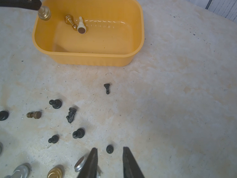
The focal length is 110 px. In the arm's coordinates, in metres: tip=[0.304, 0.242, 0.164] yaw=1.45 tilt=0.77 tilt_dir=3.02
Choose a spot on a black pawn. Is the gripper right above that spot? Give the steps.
Black pawn: at (109, 148)
Spot straight below the gripper: (111, 132)
Gap right in the image: about -0.003 m
Gap up in the image: about -0.028 m
Image right, in the arm's axes = (cos(yaw), sin(yaw)) = (cos(1.45), sin(1.45)) = (0.121, 0.993)
Image up, in the arm's axes = (-sin(yaw), cos(yaw)) = (-0.993, 0.121)
Move = gap right * image right + gap up * image up = -0.003 * (0.121, 0.993) + (-0.028) * (-0.993, 0.121) = (0.027, -0.006) m
Goal = tip + move = (0.304, 0.242) + (0.027, -0.006) = (0.331, 0.236) m
Length of the move = sqrt(0.027^2 + (-0.006)^2) = 0.028 m
Lined up (within 0.02 m)? 0.028 >= 0.02, so no
